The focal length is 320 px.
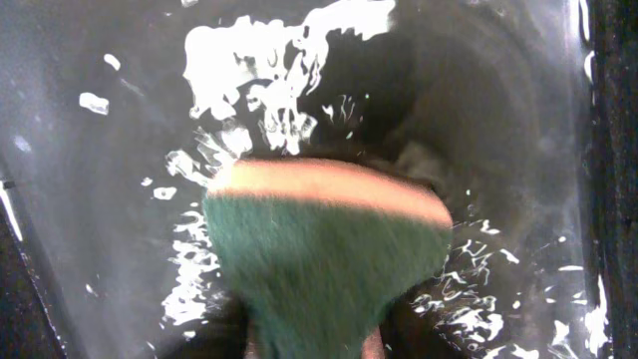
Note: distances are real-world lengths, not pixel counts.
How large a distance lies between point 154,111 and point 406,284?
85 mm

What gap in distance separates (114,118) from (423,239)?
9.3cm

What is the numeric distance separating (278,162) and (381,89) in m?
0.034

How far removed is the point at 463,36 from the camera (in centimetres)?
8.3

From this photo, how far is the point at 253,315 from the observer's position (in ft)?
0.270

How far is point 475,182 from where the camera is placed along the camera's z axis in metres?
0.091

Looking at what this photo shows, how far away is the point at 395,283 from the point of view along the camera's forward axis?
0.262 ft

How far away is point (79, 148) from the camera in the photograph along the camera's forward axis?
0.320 feet

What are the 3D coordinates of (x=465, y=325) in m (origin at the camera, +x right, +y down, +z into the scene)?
(0.047, 0.046, 0.101)

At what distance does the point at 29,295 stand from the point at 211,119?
8.4 cm

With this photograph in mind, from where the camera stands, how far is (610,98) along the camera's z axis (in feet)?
0.254

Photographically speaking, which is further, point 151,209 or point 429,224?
point 151,209

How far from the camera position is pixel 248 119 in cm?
9.2

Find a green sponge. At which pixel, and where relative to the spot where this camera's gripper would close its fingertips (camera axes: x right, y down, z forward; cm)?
(329, 250), offset (0.3, -1.7, -1.7)

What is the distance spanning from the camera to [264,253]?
80 mm

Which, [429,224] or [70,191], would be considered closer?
[429,224]

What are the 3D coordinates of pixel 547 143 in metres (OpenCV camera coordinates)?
(0.063, -0.010, 0.087)
